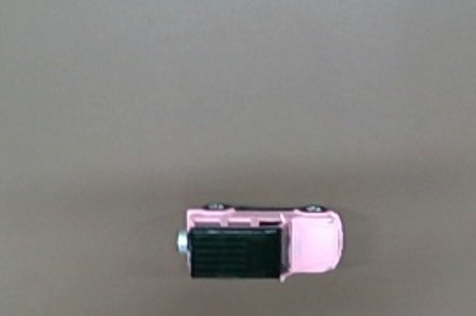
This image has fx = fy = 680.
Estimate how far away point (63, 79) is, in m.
0.537
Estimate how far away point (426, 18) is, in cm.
52.8
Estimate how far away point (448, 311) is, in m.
0.598
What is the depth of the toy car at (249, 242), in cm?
54.0
